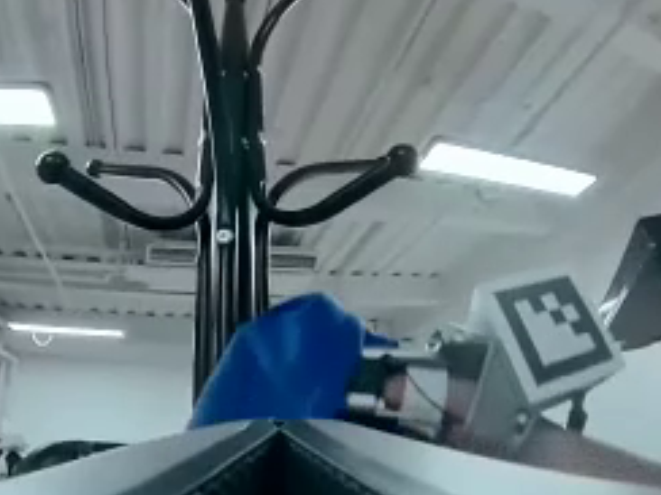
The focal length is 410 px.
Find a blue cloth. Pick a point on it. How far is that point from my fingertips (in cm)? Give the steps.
Where the fingertips would meet: pixel (304, 400), depth ≈ 11.0 cm
Blue cloth: pixel (291, 363), depth ≈ 19.8 cm
Ahead = object depth − fingertip depth = 19.8 − 11.0 = 8.8 cm
Right of the fingertips ≈ -0.1 cm
Down from the fingertips ≈ 2.2 cm
Total distance = √(ahead² + right² + down²) = √(8.8² + (-0.1)² + 2.2²) = 9.1 cm
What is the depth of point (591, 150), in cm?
277.2
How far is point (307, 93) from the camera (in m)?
2.296
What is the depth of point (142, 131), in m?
2.458
